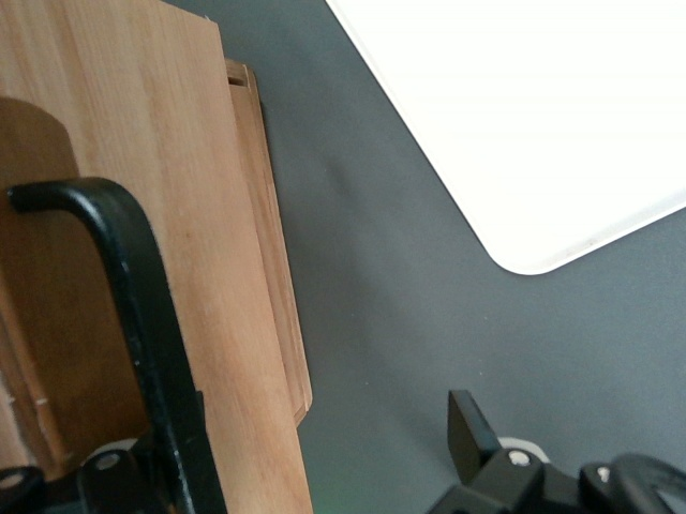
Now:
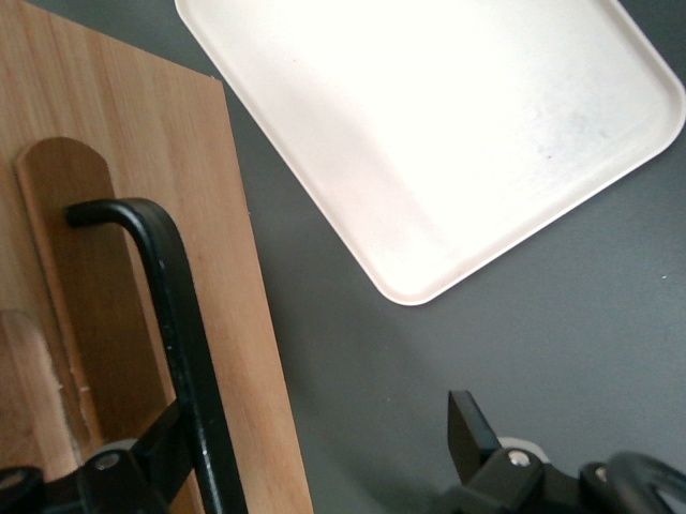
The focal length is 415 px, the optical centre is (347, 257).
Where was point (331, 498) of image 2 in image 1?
[405, 469]
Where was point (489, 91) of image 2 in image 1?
[672, 20]
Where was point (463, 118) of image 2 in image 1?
[628, 56]
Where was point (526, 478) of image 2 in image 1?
on the gripper
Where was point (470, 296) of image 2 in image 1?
[599, 270]
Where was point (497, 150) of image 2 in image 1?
[668, 98]
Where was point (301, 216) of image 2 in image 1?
[403, 169]
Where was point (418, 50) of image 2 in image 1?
out of view
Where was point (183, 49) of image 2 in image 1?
out of view
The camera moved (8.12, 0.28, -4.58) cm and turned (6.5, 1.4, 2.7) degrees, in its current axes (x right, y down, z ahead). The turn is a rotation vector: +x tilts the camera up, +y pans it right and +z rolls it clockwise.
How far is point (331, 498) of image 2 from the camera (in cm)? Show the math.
In image 1: (405, 469)
Lens distortion: small
Corrected for the turn = (405, 469) rotated by (-6.5, -1.4, -2.7) degrees = (410, 528)
Shift in x = 410 - 331 = 79 px
Pixels from centre = 410 - 347 = 63 px
Depth = (focal length × move right - pixels from centre × move ahead) / shift = (415 × 8.12 - 63 × (-4.58)) / 79 = (3369.8 - (-288.54)) / 79 = 3658.34 / 79 = 46.3 cm
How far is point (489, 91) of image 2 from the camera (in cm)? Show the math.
In image 1: (672, 20)
Lens distortion: small
Corrected for the turn = (672, 20) rotated by (-6.5, -1.4, -2.7) degrees = (629, 69)
Shift in x = 629 - 489 = 140 px
Pixels from centre = 629 - 347 = 282 px
Depth = (focal length × move right - pixels from centre × move ahead) / shift = (415 × 8.12 - 282 × (-4.58)) / 140 = (3369.8 - (-1291.56)) / 140 = 4661.36 / 140 = 33.3 cm
